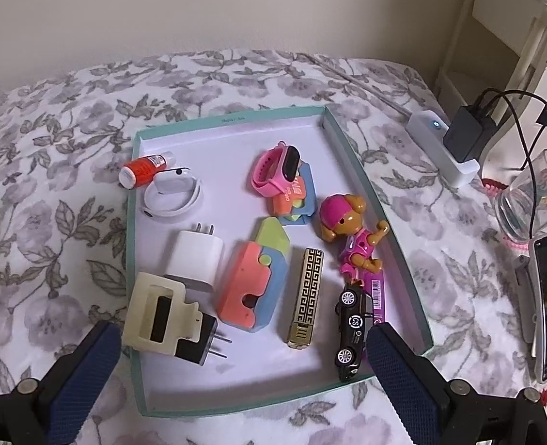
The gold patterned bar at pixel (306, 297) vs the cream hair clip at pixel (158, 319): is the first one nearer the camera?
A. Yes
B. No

B

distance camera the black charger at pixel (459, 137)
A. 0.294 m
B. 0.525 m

A

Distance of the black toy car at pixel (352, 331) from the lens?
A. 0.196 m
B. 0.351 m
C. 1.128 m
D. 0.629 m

A

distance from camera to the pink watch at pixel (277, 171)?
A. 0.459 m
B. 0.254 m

B

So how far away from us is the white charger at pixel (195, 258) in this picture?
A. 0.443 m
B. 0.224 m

B

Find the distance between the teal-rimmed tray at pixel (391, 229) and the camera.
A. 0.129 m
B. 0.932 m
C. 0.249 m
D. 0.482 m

C

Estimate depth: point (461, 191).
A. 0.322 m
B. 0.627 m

A

